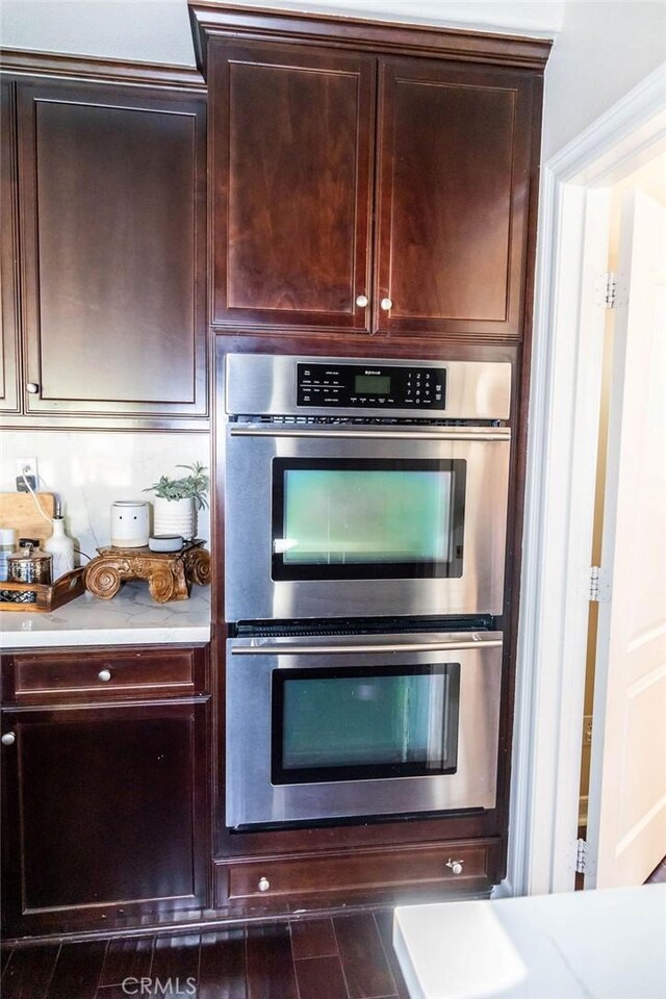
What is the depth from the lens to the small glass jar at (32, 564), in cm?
184.2
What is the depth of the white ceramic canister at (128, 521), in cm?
205.9
